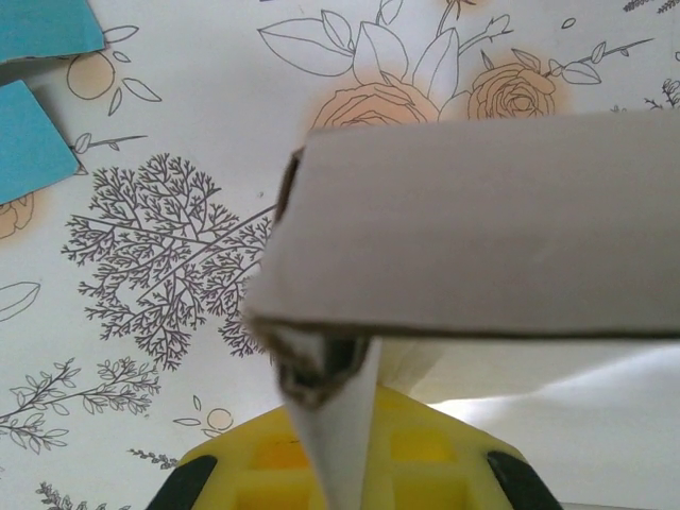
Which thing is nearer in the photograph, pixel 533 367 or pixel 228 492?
pixel 228 492

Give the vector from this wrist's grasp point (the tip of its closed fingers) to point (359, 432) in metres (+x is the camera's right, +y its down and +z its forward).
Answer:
(0.001, -0.004, -0.024)

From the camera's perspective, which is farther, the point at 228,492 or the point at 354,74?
the point at 354,74

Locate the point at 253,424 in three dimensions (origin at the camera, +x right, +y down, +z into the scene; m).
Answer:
(-0.016, 0.030, 0.074)

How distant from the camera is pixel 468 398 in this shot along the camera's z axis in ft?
0.42

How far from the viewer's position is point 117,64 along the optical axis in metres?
0.11

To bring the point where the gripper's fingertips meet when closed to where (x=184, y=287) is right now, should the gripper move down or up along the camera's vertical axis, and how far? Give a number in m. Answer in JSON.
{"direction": "up", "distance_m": 0.025}

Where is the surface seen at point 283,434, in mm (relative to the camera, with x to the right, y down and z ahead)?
(-11, 31, 72)

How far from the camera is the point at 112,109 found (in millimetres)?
109

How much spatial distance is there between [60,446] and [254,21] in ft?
0.44

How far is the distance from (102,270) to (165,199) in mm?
27

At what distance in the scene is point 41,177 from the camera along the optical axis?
0.11 meters

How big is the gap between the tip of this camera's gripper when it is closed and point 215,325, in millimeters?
49

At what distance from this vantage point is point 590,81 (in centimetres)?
11.9

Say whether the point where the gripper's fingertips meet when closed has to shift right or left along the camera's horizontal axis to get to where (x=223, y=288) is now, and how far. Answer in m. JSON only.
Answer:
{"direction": "left", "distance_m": 0.036}

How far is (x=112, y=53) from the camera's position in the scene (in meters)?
0.11

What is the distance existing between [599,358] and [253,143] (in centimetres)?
12.4

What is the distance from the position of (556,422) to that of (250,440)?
0.11m

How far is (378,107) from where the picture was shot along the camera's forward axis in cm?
11.5

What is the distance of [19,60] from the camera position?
3.74 inches

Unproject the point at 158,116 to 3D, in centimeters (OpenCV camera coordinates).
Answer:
(-5.0, -3.7, 11.0)

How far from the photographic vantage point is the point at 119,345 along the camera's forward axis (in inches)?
4.66

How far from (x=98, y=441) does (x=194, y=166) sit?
0.09 metres

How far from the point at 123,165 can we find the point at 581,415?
0.521 feet
